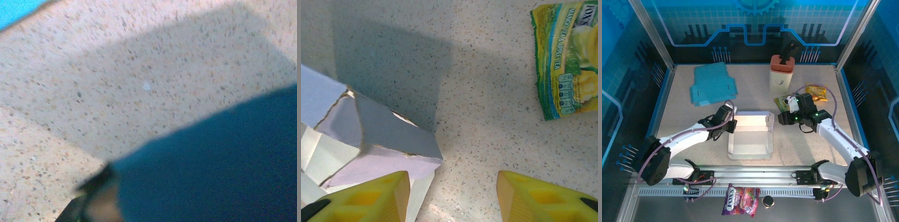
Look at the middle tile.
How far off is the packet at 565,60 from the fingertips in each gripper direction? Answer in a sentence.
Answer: In the tool frame, the packet at 565,60 is offset from the fingertips by 11.3 cm right, 4.0 cm up and 11.6 cm forward.
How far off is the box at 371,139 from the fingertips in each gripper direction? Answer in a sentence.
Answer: In the tool frame, the box at 371,139 is offset from the fingertips by 4.6 cm left, 1.4 cm up and 1.7 cm forward.
